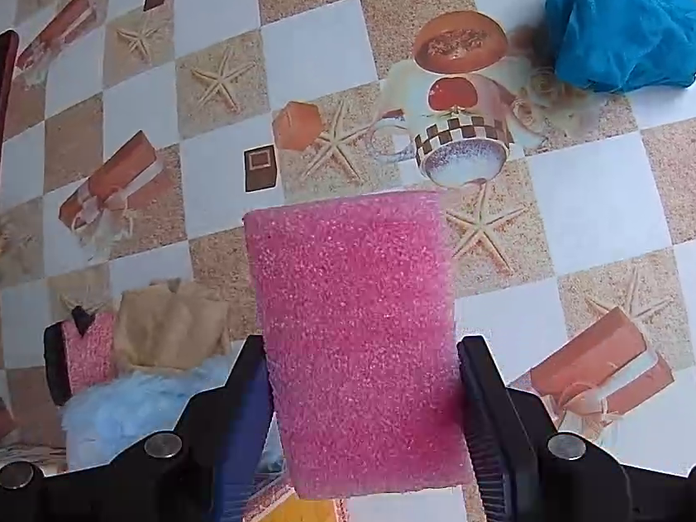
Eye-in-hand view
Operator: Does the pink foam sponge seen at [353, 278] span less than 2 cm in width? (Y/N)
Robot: N
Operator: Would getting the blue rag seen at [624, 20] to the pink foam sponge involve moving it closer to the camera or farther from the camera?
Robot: closer
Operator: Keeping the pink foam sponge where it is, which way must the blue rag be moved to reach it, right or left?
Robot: left
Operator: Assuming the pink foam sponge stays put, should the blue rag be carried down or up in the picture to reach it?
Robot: down
